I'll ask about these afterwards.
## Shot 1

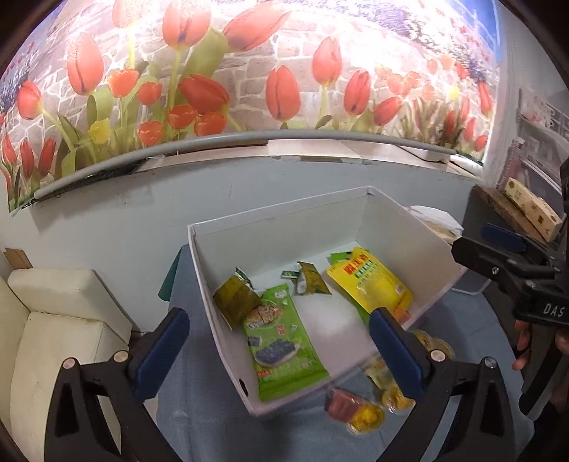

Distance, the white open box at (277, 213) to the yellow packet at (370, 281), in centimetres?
16.2
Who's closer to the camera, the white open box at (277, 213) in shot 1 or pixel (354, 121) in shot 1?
white open box at (277, 213) in shot 1
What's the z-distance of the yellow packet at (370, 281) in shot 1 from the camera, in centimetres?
29.2
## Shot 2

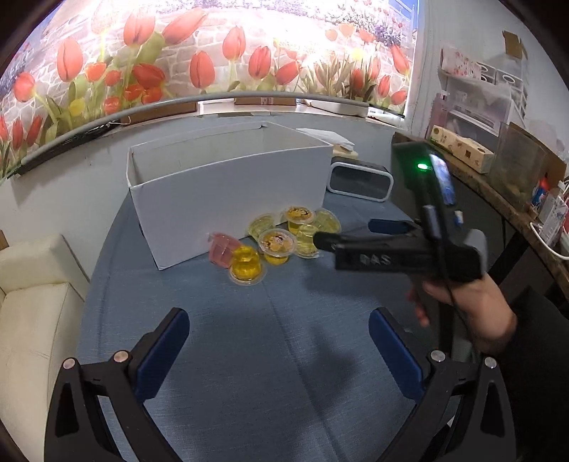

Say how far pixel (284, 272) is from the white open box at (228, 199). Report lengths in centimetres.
11.3
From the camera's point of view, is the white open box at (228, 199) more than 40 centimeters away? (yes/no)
no
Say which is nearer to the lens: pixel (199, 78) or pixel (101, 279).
pixel (101, 279)
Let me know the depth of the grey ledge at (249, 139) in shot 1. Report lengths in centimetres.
33.9
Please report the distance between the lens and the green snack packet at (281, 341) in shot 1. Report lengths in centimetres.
24.0
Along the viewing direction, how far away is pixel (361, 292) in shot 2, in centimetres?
25.2
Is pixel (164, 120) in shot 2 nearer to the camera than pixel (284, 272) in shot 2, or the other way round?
pixel (284, 272) in shot 2
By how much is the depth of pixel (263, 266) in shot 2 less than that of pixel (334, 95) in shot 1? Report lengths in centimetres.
4.3
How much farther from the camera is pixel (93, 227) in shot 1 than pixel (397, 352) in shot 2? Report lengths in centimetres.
32.8
